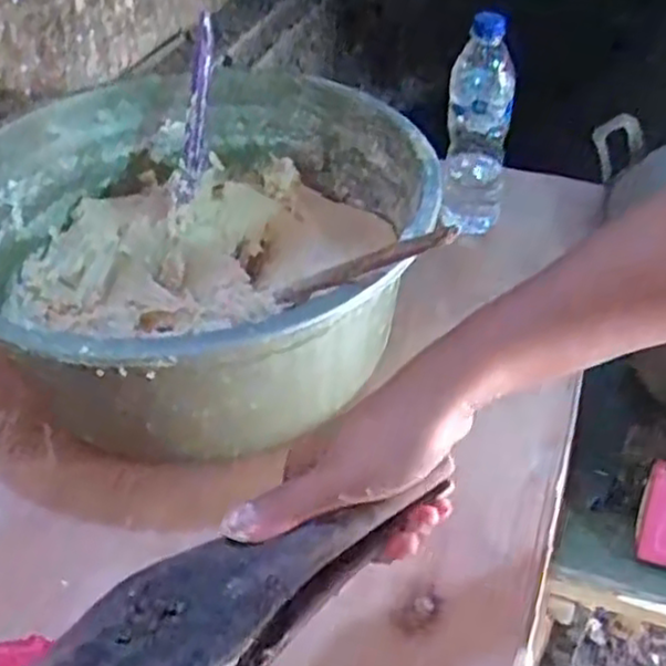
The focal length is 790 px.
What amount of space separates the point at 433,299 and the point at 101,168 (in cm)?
36.2

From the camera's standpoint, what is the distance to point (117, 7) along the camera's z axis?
1371 mm

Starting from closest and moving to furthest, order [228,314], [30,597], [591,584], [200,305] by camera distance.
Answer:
[30,597], [228,314], [200,305], [591,584]

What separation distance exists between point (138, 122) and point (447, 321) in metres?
0.375

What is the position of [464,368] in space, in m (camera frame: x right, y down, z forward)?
(0.063, 0.017, 0.380)

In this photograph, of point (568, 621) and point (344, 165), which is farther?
point (568, 621)

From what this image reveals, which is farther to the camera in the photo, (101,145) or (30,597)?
(101,145)

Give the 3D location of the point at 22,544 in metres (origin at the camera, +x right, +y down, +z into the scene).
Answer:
(-0.229, 0.157, 0.593)

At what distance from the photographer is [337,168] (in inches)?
31.68

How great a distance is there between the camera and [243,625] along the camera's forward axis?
345 mm

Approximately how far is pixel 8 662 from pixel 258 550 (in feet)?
0.807

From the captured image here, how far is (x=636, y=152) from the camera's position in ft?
2.960

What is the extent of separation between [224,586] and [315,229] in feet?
1.573

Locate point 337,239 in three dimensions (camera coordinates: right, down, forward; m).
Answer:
(0.005, -0.090, 0.764)

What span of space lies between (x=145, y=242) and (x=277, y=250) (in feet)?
0.408

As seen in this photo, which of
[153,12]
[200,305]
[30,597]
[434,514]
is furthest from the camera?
[153,12]

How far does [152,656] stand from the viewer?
0.334 meters

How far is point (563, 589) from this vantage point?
0.853 m

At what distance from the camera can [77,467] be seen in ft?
2.079

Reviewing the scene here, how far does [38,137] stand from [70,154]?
0.034 m

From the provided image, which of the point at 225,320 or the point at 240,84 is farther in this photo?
the point at 240,84

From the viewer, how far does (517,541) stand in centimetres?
59.4

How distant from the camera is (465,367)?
38.0 cm
